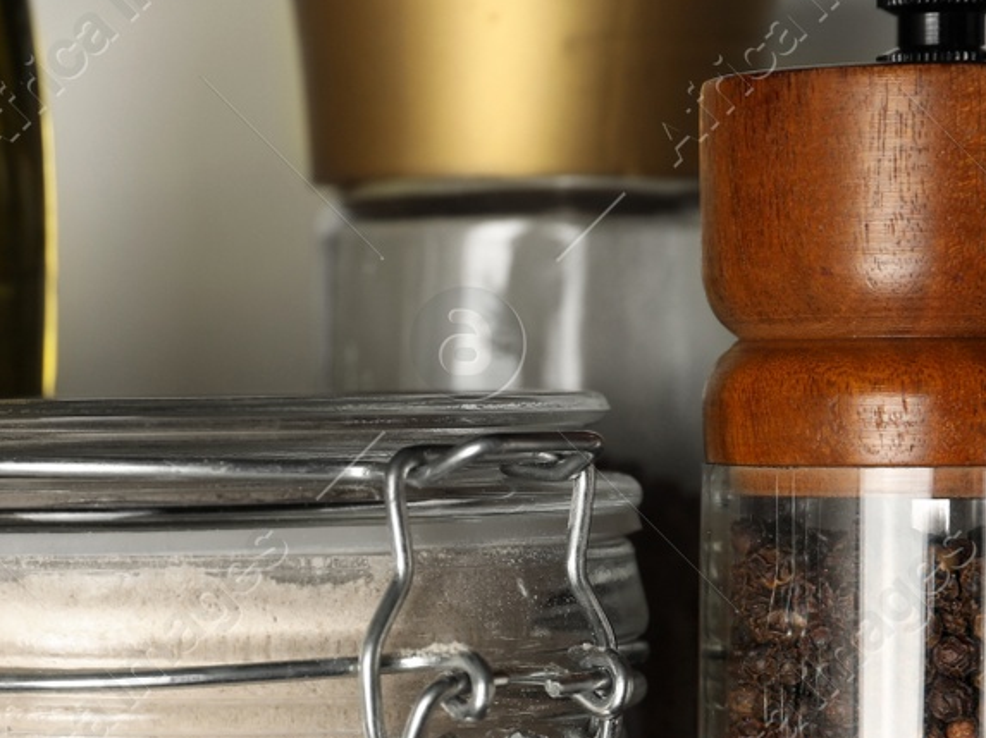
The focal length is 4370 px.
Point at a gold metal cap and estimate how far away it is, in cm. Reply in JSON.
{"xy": [522, 52], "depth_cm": 58.3}
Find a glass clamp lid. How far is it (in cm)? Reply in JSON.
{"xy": [307, 496], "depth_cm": 48.2}
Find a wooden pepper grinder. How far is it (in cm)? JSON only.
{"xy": [875, 733], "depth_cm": 48.2}
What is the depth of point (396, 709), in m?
0.485
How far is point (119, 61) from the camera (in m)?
0.673
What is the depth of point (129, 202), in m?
0.673
